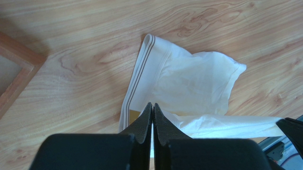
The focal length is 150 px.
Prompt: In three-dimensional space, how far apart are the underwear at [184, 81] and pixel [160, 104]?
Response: 58 millimetres

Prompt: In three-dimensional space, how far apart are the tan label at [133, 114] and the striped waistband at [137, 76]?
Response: 63 millimetres

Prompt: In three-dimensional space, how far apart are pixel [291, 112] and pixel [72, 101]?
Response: 580 millimetres

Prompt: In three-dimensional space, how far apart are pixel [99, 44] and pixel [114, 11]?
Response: 47 millimetres

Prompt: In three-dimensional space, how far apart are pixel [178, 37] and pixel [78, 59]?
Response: 150 millimetres

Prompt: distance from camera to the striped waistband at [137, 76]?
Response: 233 millimetres

